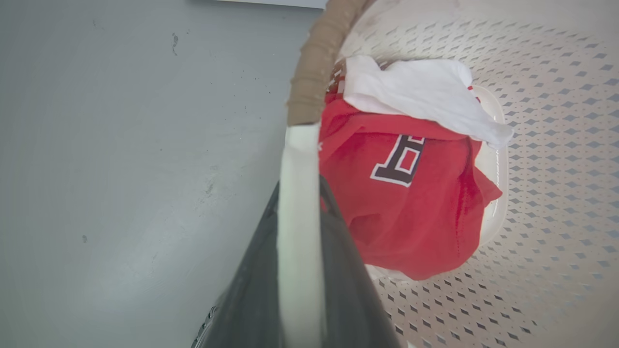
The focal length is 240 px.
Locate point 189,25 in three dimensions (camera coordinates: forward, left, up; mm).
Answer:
(456, 234, 273)

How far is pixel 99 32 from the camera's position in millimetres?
433

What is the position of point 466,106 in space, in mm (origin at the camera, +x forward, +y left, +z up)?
(185, -125, 46)

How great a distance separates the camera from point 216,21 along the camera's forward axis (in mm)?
467

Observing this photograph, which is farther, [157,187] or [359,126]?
[157,187]

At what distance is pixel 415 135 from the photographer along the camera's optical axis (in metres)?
0.18

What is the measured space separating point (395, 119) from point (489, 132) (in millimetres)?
84

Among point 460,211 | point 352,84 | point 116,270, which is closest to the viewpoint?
point 352,84

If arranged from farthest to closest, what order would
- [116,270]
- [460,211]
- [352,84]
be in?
[116,270] > [460,211] > [352,84]

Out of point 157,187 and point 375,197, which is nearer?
point 375,197

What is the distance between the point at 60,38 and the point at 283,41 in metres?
0.43

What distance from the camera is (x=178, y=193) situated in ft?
1.26

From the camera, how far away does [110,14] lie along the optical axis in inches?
17.21

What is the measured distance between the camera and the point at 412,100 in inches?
6.85

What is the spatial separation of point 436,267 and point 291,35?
0.48 m

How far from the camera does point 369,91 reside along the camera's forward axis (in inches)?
6.33

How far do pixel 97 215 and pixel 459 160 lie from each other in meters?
0.50

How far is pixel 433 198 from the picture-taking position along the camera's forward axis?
0.20 m

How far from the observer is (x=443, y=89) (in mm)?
185

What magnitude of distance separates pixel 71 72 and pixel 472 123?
64.5cm

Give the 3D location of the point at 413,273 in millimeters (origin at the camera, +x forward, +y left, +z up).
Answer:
(218, -97, -102)

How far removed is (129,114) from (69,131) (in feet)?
0.48
